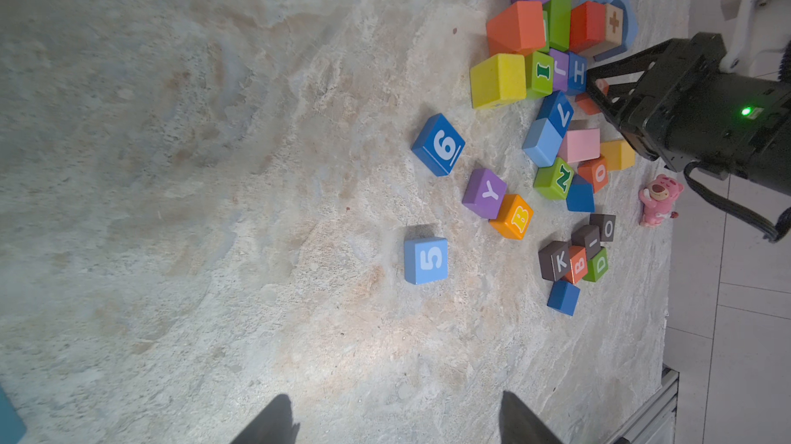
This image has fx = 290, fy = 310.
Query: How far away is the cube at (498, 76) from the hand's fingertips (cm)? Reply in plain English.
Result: Approximately 20.7 centimeters.
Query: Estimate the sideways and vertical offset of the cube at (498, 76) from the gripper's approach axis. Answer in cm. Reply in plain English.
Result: It's 7.2 centimeters right and 9.0 centimeters up.
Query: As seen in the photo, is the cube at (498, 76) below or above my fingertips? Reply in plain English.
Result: The cube at (498, 76) appears above the fingertips in the photo.
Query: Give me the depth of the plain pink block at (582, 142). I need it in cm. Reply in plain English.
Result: Approximately 29.2 centimeters.
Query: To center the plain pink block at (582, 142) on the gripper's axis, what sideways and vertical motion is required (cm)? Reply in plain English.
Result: 18.5 centimeters right and 3.6 centimeters up, roughly.
